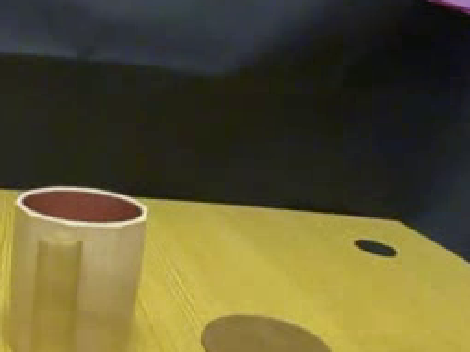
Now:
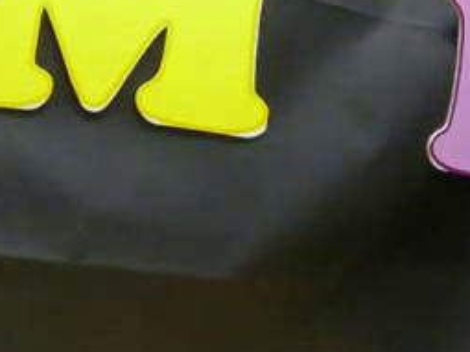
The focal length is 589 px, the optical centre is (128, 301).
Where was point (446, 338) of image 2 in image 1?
[445, 158]
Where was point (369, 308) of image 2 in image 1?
[364, 124]
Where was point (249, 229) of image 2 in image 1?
[244, 39]
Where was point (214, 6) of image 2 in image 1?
out of view
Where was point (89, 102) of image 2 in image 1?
out of view
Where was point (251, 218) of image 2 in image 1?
[245, 30]
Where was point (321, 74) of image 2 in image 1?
out of view
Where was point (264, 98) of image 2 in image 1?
out of view
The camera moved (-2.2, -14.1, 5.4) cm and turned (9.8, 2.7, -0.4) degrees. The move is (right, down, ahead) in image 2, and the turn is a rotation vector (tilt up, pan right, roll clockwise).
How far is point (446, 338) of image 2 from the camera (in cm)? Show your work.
Match in image 1: (445, 158)
Lens distortion: too large to triangulate
Estimated depth ≈ 68.3 cm
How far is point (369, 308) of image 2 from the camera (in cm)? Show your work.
Match in image 1: (364, 124)
Lens distortion: too large to triangulate
Estimated depth ≈ 65.9 cm
